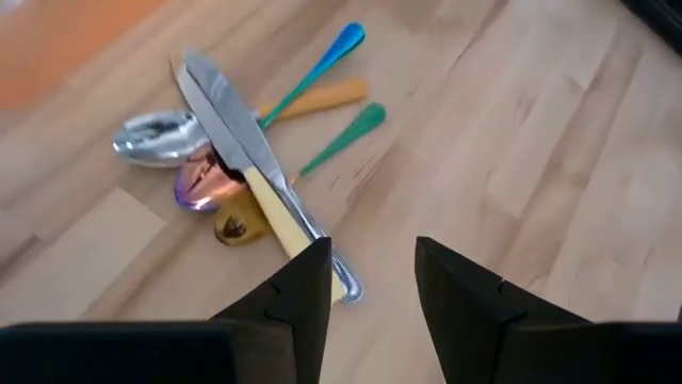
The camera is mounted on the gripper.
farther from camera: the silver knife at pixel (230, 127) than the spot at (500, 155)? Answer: no
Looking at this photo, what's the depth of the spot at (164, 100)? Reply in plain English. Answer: In this image, the depth of the spot at (164, 100) is roughly 24.9 cm.
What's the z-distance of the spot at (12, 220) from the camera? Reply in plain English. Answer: Relative to the camera, the spot at (12, 220) sits at a depth of 20.7 cm.
